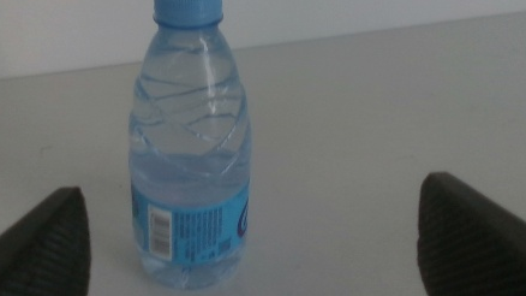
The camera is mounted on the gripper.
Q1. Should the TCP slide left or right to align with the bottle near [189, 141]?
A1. left

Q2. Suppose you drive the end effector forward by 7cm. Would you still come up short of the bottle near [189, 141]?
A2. yes

